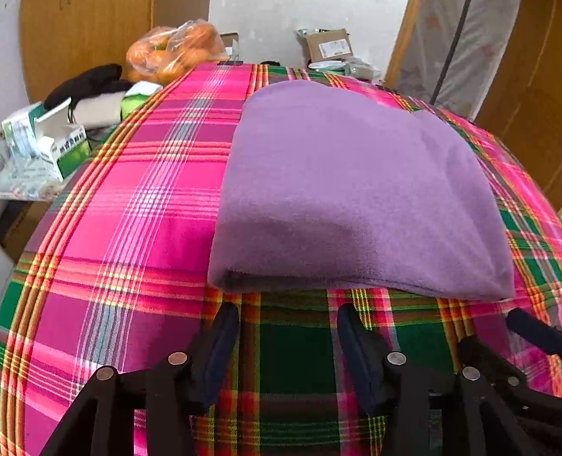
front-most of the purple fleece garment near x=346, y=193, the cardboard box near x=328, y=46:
the purple fleece garment
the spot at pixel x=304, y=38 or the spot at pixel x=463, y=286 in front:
the spot at pixel x=463, y=286
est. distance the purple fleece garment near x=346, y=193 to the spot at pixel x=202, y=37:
650 millimetres
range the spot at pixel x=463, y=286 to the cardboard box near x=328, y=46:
1174 millimetres
